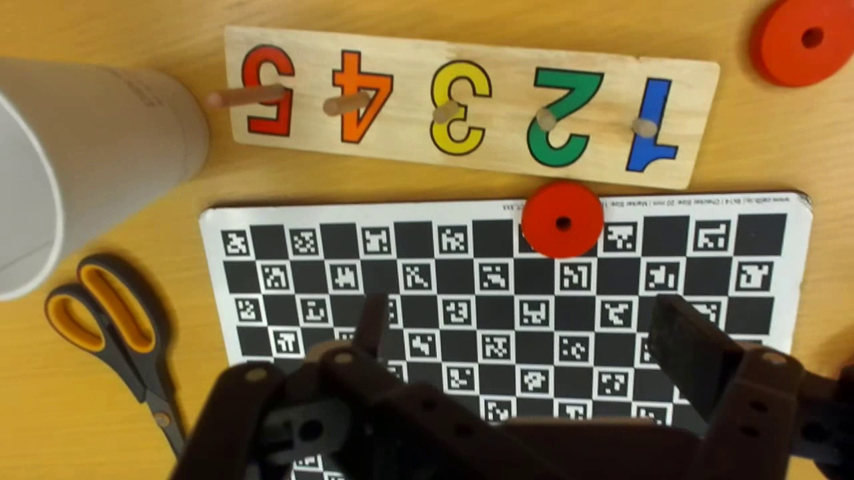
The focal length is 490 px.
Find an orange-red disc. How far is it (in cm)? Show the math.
Pixel: (562, 212)
Opposite edges: (522, 219), (603, 219)
Span in pixels = 603 - 522 = 81 px
True span ~ 3.6 cm
Distance from the camera = focal length * true span / span in pixels = 490 * 3.6 / 81 = 21.8 cm
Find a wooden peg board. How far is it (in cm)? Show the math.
Pixel: (600, 89)
Opposite edges: (286, 94), (705, 126)
Span in pixels = sqrt((705 - 286)**2 + (126 - 94)**2) = 420 px
True span ~ 18.5 cm
Distance from the camera = focal length * true span / span in pixels = 490 * 18.5 / 420 = 21.6 cm
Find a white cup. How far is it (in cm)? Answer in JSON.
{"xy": [105, 125], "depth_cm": 17.5}
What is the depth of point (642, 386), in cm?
25.4
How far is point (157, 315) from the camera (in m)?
0.299
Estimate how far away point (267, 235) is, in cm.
26.4
